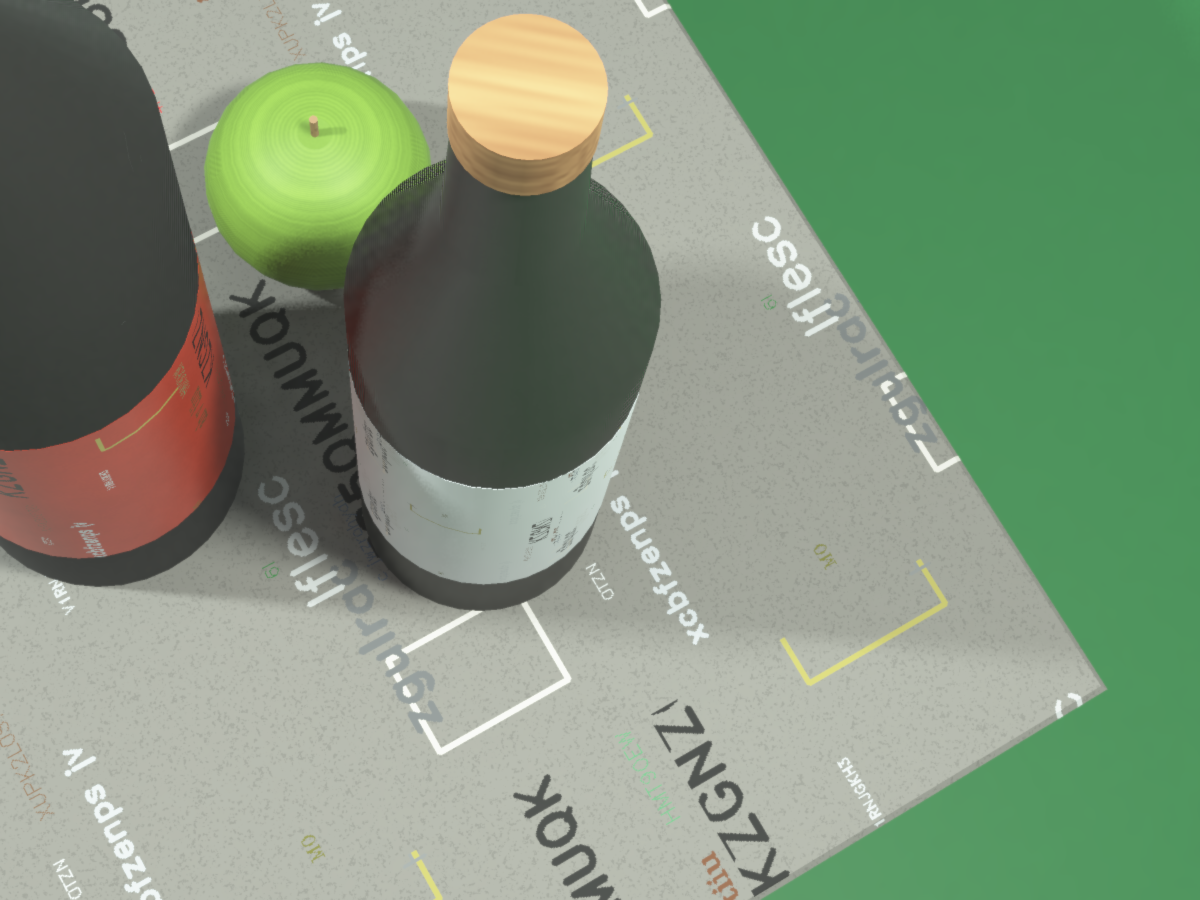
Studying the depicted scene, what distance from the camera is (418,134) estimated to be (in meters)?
0.67

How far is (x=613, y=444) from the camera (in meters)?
0.55

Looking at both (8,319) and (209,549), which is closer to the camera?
(8,319)

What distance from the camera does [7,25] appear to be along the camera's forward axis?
42.2cm

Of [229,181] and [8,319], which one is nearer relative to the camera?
[8,319]

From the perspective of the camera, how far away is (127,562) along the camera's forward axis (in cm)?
64.8

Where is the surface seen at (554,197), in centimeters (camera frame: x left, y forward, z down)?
(0.9, 42.1, -5.0)

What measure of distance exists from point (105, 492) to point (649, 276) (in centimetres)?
16.7

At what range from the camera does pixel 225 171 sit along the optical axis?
0.66m

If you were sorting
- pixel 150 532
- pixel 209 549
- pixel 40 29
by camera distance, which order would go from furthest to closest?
pixel 209 549 > pixel 150 532 > pixel 40 29

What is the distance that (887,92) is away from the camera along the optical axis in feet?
5.03

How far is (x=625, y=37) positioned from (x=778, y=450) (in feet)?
0.51

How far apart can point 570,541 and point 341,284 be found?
0.12m

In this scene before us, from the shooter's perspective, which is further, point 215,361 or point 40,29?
point 215,361

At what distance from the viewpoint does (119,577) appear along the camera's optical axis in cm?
66.3

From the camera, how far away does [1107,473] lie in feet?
4.81

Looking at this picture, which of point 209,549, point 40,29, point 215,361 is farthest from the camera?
point 209,549

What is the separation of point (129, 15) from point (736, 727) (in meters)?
0.31

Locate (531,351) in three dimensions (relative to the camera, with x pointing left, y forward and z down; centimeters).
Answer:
(1.5, 47.7, -2.2)

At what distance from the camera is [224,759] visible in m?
0.66

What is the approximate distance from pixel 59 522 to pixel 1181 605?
1.01 meters

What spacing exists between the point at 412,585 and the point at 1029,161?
0.96m

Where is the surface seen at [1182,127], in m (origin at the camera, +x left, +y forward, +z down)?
(-0.419, 1.544, -0.232)
